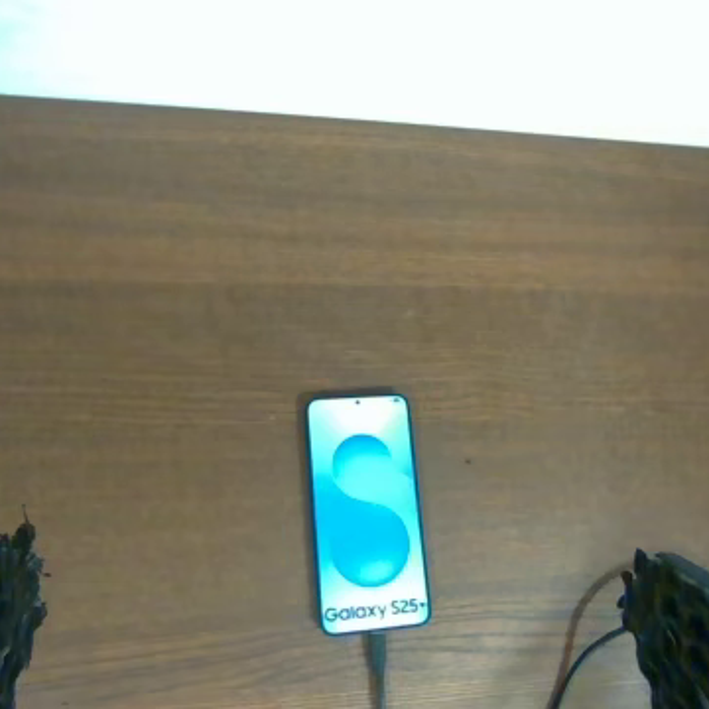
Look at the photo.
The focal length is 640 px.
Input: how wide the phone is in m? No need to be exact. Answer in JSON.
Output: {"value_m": 0.07}
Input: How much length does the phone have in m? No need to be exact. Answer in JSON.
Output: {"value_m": 0.16}
